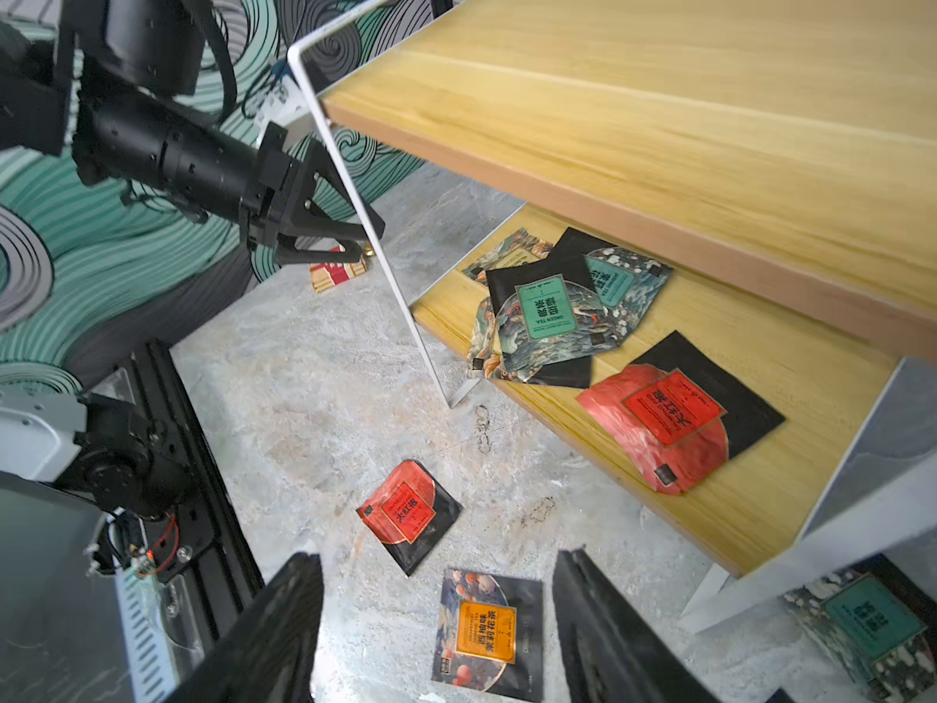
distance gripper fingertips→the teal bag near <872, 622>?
39.8 cm.

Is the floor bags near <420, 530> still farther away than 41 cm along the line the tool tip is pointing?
No.

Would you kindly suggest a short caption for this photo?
Robot grippers among scattered tea packets

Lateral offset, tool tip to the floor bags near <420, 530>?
Left: 1.1 cm.

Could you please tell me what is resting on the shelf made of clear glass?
The shelf is actually made of light wood rather than clear glass, and several packets are resting on it.

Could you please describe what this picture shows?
Black robotic grippers are working around a wooden shelf with a white frame, with colourful packets lying on the shelf and on the grey marbled surface around it.

